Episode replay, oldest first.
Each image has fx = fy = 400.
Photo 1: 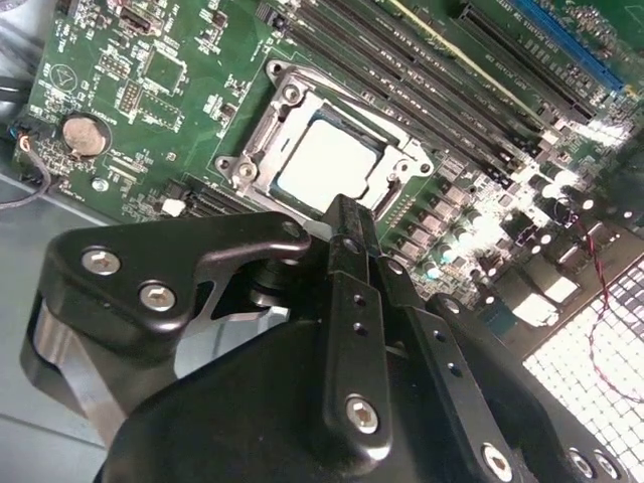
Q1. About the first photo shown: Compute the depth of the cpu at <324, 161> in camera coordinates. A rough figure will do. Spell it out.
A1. Twenty-one centimetres.

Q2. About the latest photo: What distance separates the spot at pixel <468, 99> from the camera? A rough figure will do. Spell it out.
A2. Twenty centimetres.

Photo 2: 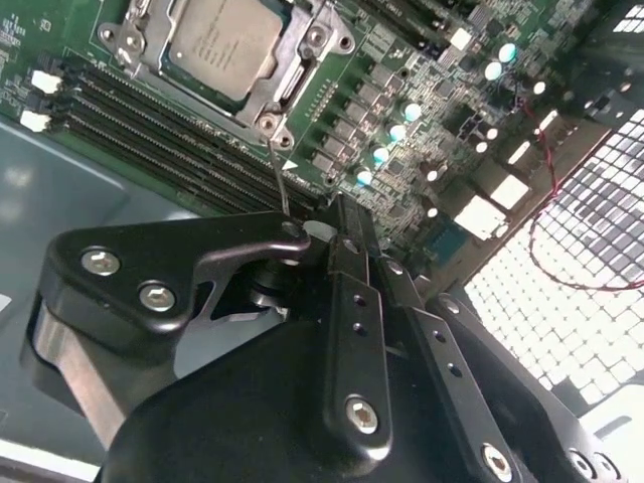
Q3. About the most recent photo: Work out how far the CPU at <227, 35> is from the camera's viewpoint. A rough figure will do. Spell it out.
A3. Eighteen centimetres.

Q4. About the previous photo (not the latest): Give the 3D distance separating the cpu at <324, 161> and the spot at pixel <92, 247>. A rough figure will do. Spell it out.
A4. Fifteen centimetres.

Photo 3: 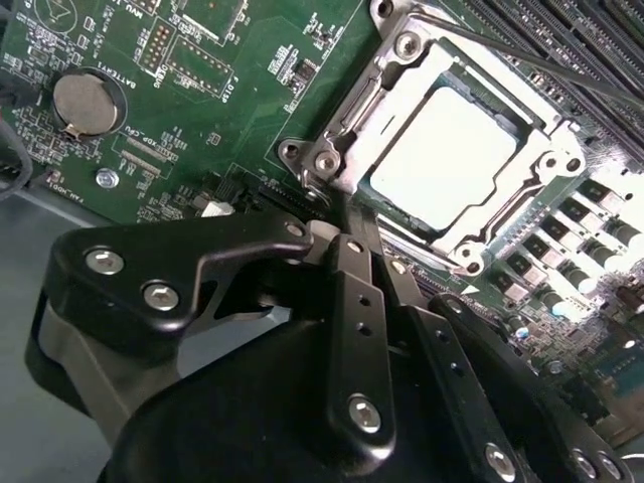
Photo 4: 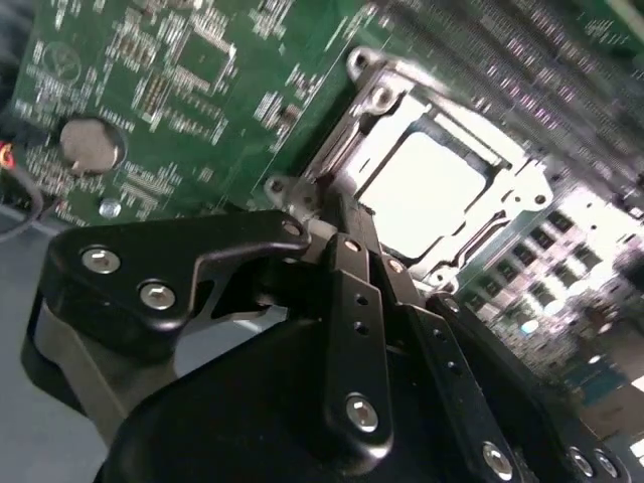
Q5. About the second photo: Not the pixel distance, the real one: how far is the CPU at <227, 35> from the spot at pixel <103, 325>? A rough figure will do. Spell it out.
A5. Sixteen centimetres.

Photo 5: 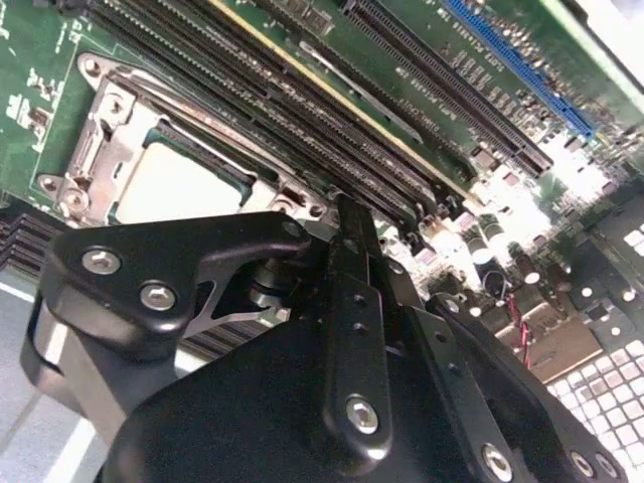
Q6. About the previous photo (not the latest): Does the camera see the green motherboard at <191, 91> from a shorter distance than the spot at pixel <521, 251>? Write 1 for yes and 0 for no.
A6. 1

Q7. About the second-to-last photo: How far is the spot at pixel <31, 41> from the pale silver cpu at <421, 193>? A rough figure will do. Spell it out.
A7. Fifteen centimetres.

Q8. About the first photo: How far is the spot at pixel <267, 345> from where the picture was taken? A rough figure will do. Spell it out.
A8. Eight centimetres.

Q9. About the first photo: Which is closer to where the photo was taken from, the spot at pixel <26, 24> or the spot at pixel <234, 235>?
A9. The spot at pixel <234, 235>.

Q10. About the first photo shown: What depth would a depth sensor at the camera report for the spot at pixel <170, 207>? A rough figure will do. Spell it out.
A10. Twenty-one centimetres.

